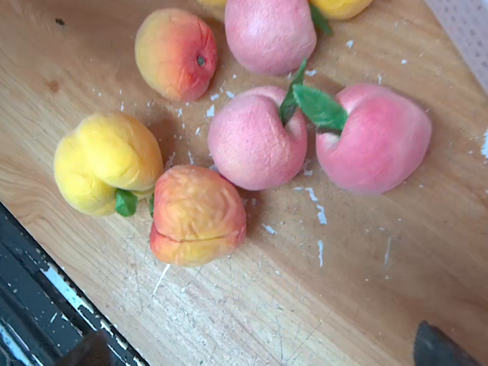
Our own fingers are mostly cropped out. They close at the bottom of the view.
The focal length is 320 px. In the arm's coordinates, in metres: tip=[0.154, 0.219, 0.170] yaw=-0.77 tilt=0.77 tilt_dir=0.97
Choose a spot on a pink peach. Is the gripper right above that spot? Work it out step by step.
Pink peach: pixel (368, 159)
Where the gripper would land: (299, 299)
Gap right in the picture ≈ 0.050 m
Gap up in the picture ≈ 0.083 m
Picture right, in the arm's axes = (cos(yaw), sin(yaw)) = (cos(-0.77), sin(-0.77)) = (0.718, -0.696)
Picture up, in the arm's axes = (-sin(yaw), cos(yaw)) = (0.696, 0.718)
Move = gap right × picture right + gap up × picture up = 0.050 × (0.718, -0.696) + 0.083 × (0.696, 0.718) = (0.094, 0.025) m
Target = tip + move = (0.154, 0.219) + (0.094, 0.025) = (0.248, 0.244) m
Length of the move = √(0.094² + 0.025²) = 0.097 m
Lined up (within 0.02 m)? 0.097 ≥ 0.02, so no
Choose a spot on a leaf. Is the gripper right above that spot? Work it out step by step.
Leaf: pixel (318, 104)
Where the gripper would land: (299, 299)
Gap right in the picture ≈ 0.020 m
Gap up in the picture ≈ 0.123 m
Picture right, in the arm's axes = (cos(yaw), sin(yaw)) = (cos(-0.77), sin(-0.77)) = (0.718, -0.696)
Picture up, in the arm's axes = (-sin(yaw), cos(yaw)) = (0.696, 0.718)
Move = gap right × picture right + gap up × picture up = 0.020 × (0.718, -0.696) + 0.123 × (0.696, 0.718) = (0.100, 0.074) m
Target = tip + move = (0.154, 0.219) + (0.100, 0.074) = (0.254, 0.293) m
Length of the move = √(0.100² + 0.074²) = 0.124 m
Lined up (within 0.02 m)? 0.124 ≥ 0.02, so no
